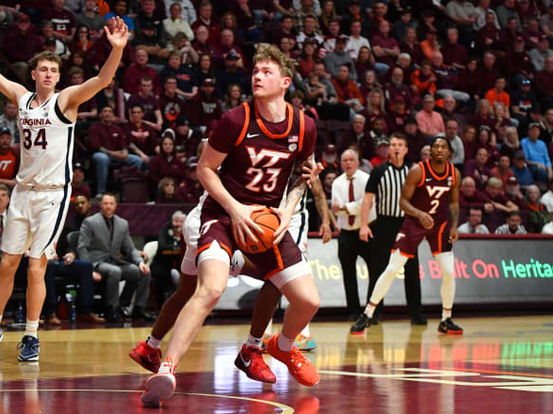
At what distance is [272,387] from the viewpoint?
6044 mm

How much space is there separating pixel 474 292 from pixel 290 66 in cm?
909

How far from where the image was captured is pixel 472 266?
14459 millimetres

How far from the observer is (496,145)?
19469mm

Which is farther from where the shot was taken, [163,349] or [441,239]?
[441,239]

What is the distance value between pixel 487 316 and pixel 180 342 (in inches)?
368

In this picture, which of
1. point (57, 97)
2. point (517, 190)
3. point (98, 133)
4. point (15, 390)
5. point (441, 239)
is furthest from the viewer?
point (517, 190)

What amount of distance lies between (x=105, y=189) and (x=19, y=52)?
113 inches

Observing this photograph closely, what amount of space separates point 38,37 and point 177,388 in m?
10.7

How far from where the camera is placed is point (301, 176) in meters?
6.06

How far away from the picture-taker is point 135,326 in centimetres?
1130

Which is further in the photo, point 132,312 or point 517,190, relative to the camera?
point 517,190

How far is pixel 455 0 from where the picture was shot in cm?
2296

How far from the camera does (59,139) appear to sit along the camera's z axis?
24.4 feet

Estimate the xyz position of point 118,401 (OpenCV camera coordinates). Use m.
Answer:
(-0.87, 1.08, 5.32)

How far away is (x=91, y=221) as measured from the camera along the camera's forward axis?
12175mm

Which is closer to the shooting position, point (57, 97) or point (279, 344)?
point (279, 344)

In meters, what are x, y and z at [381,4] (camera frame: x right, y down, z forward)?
(2.32, -4.50, 21.25)

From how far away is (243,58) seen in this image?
18.4 m

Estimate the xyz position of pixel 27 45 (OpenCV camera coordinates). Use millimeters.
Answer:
(-3957, -2571, 15331)

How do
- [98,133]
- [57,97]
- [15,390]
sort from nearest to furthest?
[15,390] < [57,97] < [98,133]

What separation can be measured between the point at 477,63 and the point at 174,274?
442 inches

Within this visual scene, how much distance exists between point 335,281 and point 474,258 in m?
2.39
